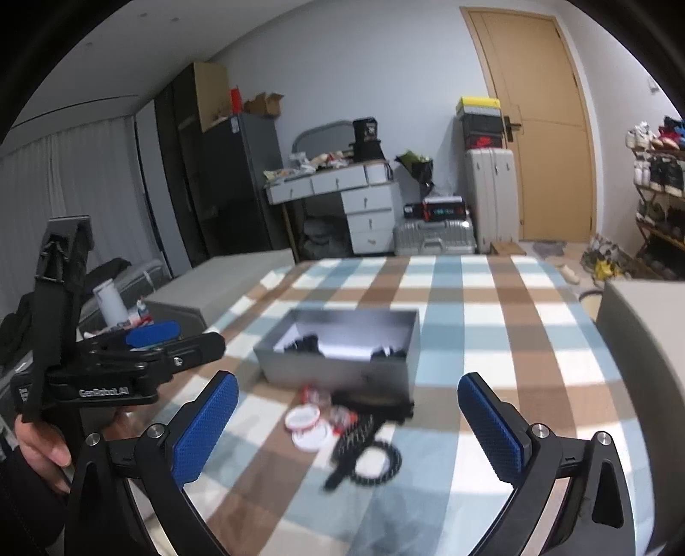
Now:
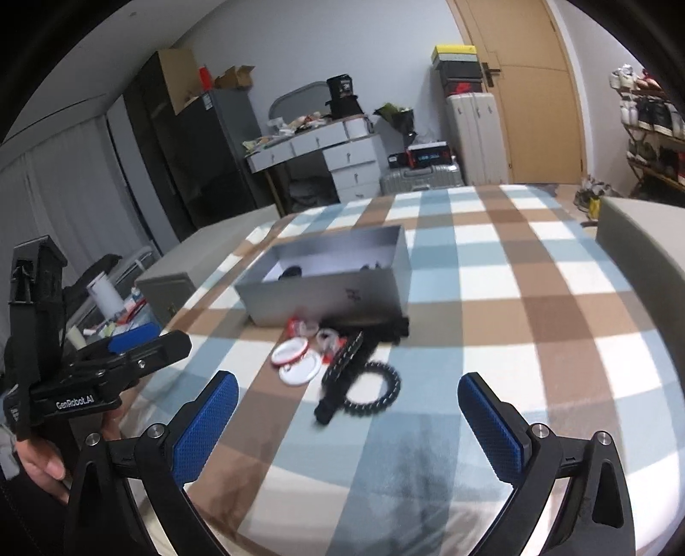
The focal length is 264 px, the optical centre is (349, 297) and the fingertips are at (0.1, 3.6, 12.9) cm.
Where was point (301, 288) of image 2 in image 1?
[317, 363]
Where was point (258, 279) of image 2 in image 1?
[275, 344]
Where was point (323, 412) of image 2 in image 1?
[332, 479]
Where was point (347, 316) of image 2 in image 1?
[358, 393]
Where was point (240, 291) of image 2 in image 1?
[258, 352]
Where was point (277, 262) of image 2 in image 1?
[293, 323]
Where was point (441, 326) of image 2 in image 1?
[442, 411]
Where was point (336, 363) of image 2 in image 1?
[346, 437]
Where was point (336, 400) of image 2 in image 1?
[343, 469]
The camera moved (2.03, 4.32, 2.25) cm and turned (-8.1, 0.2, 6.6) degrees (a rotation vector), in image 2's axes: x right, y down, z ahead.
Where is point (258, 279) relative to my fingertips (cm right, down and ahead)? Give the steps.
Match in image 1: (275, 344)
Lens distortion: too large to triangulate
Depth by eye ≈ 32.1 cm
Right of the camera ≈ -11.6 cm
Down from the camera ≈ -2.2 cm
Offset = (right, down, depth) − fingertips = (-11.6, -2.2, 32.1) − (0.1, 3.6, 12.9) = (-11.7, -5.8, 19.2) cm
Between the fingers? no
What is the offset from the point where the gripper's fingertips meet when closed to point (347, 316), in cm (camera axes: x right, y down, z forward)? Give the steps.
Match in image 1: (358, 393)
Lens distortion: too large to triangulate
Depth by eye ≈ 25.6 cm
Right of the camera = (x − centre x) × depth / focal length = (347 − 349) × 25.6 / 264 = -0.2 cm
Down from the camera = (y − centre y) × depth / focal length = (316 − 297) × 25.6 / 264 = 1.8 cm
Offset = (right, down, depth) − fingertips = (-0.2, 1.8, 25.6) − (0.1, 3.6, 12.9) = (-0.3, -1.8, 12.7) cm
Between the fingers? no
